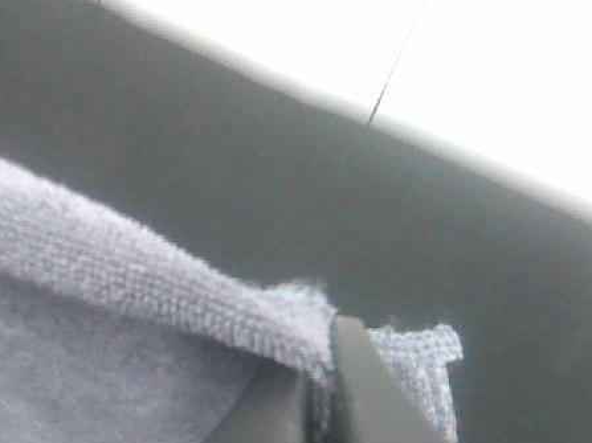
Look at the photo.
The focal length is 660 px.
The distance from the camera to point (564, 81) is 0.585 m.
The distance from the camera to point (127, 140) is 0.621 m.
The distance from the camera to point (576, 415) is 0.583 m.
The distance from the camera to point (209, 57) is 0.668 m.
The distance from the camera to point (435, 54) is 0.599 m.
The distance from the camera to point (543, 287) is 0.654 m.
